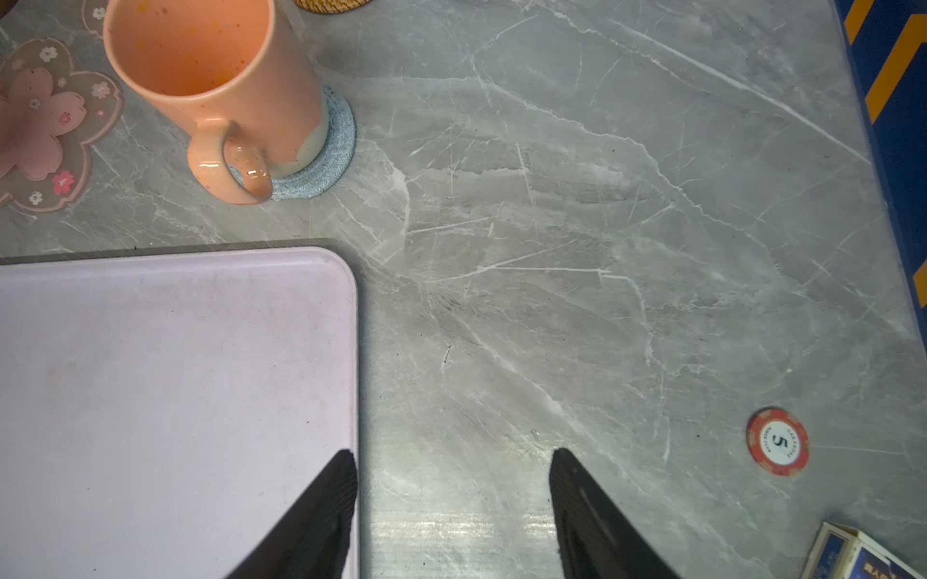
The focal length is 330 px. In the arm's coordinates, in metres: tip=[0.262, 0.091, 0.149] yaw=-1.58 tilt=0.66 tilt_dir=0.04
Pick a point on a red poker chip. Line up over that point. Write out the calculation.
Red poker chip: at (778, 440)
Spot straight below the gripper: (457, 395)
Gap right in the picture ≈ 0.218 m
Gap up in the picture ≈ -0.028 m
Picture right, in the arm's axes = (cos(yaw), sin(yaw)) = (cos(-1.58), sin(-1.58)) = (-0.009, -1.000)
Picture up, in the arm's axes = (-sin(yaw), cos(yaw)) = (1.000, -0.009)
Move = gap right × picture right + gap up × picture up = 0.218 × (-0.009, -1.000) + (-0.028) × (1.000, -0.009) = (-0.030, -0.218) m
Target = tip + move = (0.262, 0.091) + (-0.030, -0.218) = (0.232, -0.127) m
Distance to move = √((-0.030)² + (-0.218)²) = 0.220 m
Lined up already (within 0.02 m)? 0.220 ≥ 0.02, so no
